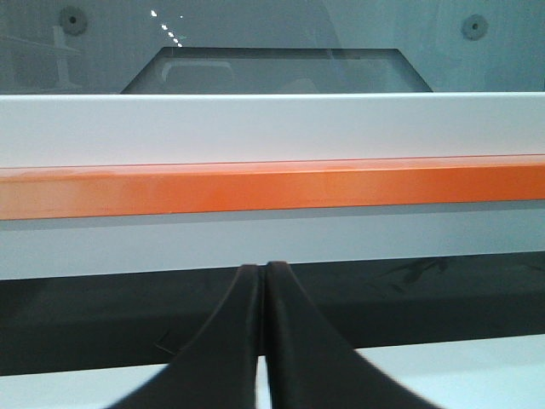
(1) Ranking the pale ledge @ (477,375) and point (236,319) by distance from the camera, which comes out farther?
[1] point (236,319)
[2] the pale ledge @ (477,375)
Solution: [2]
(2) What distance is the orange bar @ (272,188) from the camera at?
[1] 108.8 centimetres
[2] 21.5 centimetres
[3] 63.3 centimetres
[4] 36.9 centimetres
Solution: [2]
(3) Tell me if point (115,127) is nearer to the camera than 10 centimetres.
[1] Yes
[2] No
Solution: [2]
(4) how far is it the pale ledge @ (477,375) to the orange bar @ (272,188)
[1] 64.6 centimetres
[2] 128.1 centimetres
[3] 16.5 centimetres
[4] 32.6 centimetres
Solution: [3]
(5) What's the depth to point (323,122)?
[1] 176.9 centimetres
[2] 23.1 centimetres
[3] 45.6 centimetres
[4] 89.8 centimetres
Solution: [2]
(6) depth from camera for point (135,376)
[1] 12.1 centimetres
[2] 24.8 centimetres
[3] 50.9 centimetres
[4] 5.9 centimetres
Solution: [2]
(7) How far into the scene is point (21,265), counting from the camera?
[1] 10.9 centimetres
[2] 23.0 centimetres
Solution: [2]
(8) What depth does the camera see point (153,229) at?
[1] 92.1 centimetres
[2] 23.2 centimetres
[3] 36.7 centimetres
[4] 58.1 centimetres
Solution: [2]
